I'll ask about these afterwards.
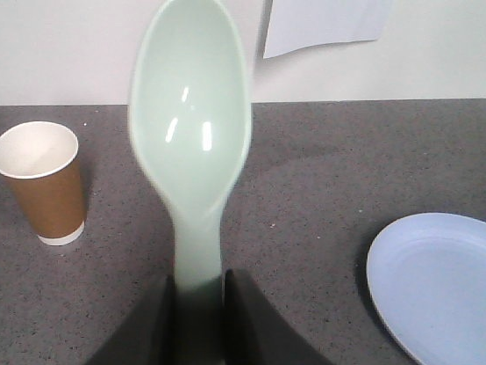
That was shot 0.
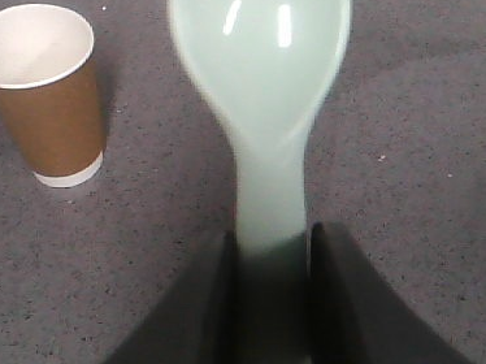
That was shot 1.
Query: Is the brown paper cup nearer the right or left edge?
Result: Left.
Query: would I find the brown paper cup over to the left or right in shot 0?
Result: Left.
